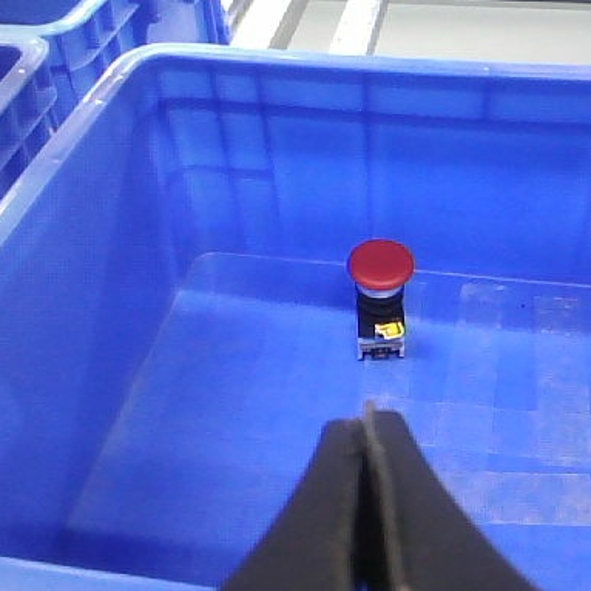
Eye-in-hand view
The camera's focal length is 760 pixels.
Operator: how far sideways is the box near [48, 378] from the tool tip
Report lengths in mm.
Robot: left 152 mm
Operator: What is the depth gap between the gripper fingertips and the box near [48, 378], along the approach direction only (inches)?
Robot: 9.1 in
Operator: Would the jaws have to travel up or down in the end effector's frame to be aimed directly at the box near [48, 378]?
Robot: down
